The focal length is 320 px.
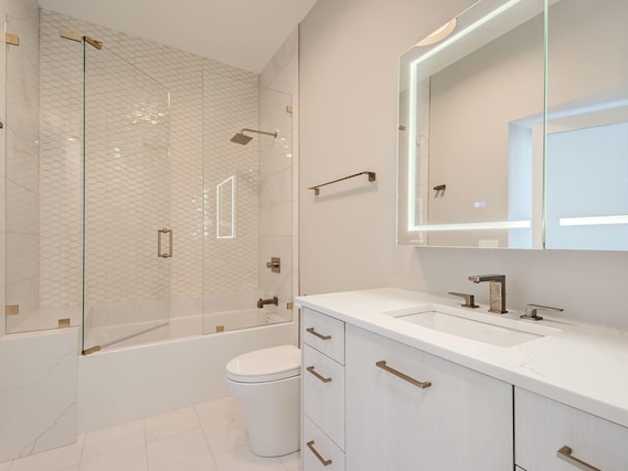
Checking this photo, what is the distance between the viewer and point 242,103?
3.20 m

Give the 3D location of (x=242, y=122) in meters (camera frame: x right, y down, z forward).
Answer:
(-0.72, -1.12, 3.13)

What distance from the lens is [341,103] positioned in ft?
6.78

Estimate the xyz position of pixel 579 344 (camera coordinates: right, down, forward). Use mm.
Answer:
(652, 268, 788)

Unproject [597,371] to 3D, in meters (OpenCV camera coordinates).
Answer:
(0.55, 0.26, 0.62)

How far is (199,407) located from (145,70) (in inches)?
113

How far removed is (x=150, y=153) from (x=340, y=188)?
1.74m

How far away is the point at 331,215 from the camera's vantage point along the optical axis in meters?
2.18

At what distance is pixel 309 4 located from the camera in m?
2.39

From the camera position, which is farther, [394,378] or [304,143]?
[304,143]

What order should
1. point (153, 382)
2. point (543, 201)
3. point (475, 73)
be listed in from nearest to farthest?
point (543, 201), point (475, 73), point (153, 382)

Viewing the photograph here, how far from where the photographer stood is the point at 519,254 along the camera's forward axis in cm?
115

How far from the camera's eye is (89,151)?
2378 millimetres

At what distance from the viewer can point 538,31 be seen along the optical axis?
3.51 feet

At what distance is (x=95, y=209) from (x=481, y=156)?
2.64m

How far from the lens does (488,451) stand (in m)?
0.67

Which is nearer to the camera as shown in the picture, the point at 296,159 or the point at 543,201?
the point at 543,201

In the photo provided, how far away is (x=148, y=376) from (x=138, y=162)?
5.63 feet

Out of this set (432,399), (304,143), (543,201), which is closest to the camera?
(432,399)

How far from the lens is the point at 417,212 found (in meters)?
1.52

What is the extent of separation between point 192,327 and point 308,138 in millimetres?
1724

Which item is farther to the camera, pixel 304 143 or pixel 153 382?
pixel 304 143

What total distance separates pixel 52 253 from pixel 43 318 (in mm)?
613
